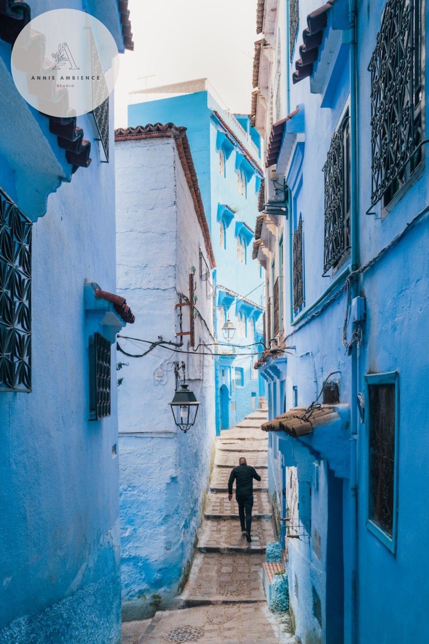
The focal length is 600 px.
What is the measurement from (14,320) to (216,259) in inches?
784

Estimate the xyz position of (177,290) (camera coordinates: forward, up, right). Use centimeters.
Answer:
(1059, 56, -65)

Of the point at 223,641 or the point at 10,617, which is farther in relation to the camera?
the point at 223,641

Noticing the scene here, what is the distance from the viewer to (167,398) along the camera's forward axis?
10121mm

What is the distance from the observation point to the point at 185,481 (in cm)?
1091

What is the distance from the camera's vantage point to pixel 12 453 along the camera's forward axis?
3.64 m

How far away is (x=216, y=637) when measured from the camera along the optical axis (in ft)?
26.1

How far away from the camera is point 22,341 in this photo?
136 inches

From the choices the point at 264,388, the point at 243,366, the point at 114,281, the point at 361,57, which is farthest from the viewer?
the point at 264,388

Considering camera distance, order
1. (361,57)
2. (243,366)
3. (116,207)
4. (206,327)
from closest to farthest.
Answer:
(361,57), (116,207), (206,327), (243,366)

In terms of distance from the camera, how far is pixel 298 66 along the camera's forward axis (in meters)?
5.90

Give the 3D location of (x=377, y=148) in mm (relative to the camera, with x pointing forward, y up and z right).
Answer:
(4058, 1166, 1094)

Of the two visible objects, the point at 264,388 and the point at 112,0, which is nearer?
the point at 112,0

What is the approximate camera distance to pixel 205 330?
54.5 feet

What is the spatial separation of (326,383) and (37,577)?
3358mm

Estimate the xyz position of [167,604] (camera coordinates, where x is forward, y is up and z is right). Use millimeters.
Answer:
(9715, -4617, -768)

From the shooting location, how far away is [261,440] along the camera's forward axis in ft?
74.8

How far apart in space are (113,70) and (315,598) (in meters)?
6.71

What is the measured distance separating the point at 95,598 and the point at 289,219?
6642 millimetres

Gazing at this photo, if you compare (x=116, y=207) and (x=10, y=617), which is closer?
(x=10, y=617)

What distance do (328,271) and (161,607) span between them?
6.62 m

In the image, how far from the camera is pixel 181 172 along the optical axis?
11.4 meters

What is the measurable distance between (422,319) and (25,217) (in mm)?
2330
